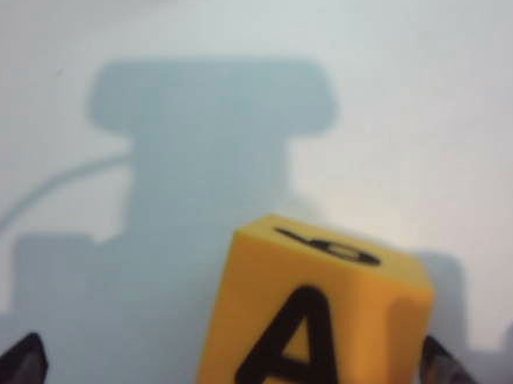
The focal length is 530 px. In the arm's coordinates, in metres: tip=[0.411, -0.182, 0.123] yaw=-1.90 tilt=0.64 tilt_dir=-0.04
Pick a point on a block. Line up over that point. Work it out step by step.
Block: pixel (315, 337)
Where the gripper would land: (270, 315)
Offset right in the picture ≈ 0.011 m
Offset up in the picture ≈ -0.005 m
Picture right, in the arm's axes = (cos(yaw), sin(yaw)) = (cos(-1.90), sin(-1.90)) = (-0.323, -0.946)
Picture up, in the arm's axes = (-sin(yaw), cos(yaw)) = (0.946, -0.323)
Move = offset right × picture right + offset up × picture up = 0.011 × (-0.323, -0.946) + (-0.005) × (0.946, -0.323) = (-0.008, -0.009) m
Target = tip + move = (0.411, -0.182) + (-0.008, -0.009) = (0.403, -0.191) m
Distance to move = √((-0.008)² + (-0.009)²) = 0.012 m
Already lined up (within 0.02 m)? 0.012 < 0.02, so yes
